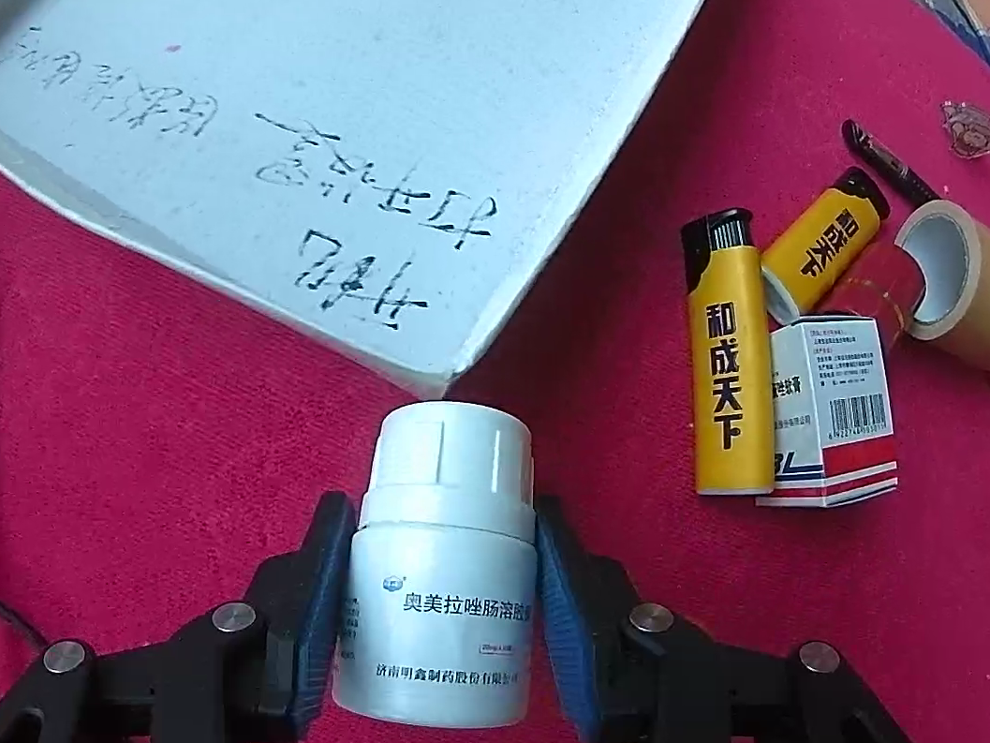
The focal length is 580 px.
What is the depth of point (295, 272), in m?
0.151
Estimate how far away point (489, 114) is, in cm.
16.4
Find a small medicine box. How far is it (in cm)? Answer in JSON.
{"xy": [834, 416], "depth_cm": 12.4}
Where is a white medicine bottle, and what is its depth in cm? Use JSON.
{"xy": [439, 584], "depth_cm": 9.1}
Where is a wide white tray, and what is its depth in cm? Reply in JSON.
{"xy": [305, 41], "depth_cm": 16.4}
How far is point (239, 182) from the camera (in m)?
0.154
